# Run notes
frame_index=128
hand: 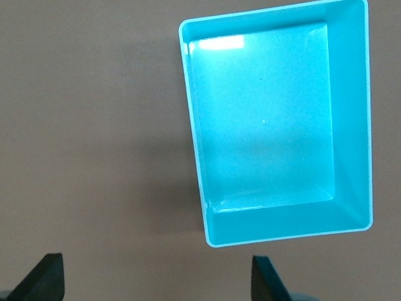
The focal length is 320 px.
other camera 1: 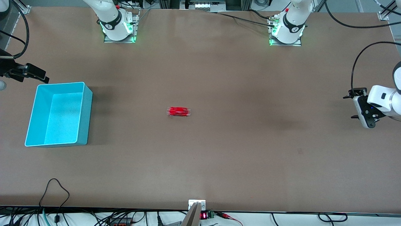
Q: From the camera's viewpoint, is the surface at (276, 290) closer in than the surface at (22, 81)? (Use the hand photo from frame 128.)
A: yes
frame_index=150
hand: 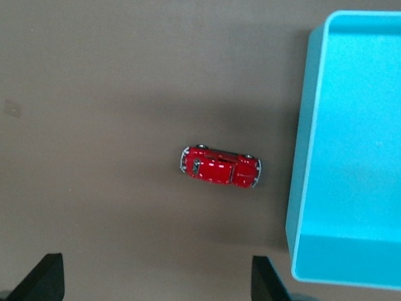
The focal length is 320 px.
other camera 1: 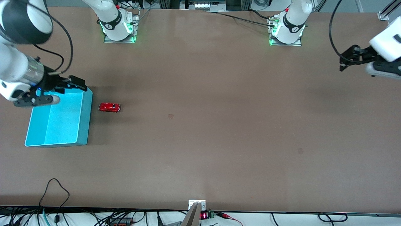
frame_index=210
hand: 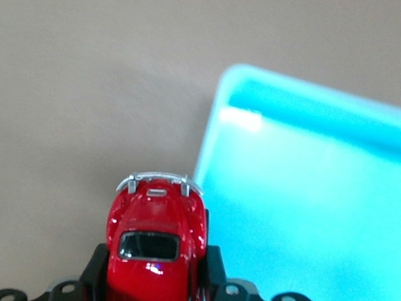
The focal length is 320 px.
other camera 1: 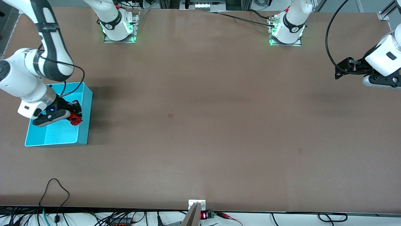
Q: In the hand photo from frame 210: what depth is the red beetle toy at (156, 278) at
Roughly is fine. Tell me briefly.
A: The depth is 122 millimeters.
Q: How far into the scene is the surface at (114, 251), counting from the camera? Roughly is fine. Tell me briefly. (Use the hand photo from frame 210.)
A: The depth is 127 millimeters.
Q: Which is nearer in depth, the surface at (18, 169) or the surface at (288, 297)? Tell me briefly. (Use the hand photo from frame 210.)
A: The nearer one is the surface at (288, 297).
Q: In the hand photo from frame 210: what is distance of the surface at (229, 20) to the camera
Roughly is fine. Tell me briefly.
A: Approximately 292 millimeters.
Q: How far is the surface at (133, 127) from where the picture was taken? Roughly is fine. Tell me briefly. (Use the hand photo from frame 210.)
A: About 293 millimeters from the camera.
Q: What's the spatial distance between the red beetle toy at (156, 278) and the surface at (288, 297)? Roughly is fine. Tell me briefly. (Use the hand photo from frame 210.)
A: Estimated: 48 millimeters.
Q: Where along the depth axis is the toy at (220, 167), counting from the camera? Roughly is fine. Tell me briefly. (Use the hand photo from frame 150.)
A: Depth: 447 millimeters.
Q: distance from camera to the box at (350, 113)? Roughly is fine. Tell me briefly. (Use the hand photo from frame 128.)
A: It's roughly 481 millimeters from the lens.
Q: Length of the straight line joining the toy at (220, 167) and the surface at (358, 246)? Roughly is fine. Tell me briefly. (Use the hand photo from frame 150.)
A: Straight line: 236 millimeters.
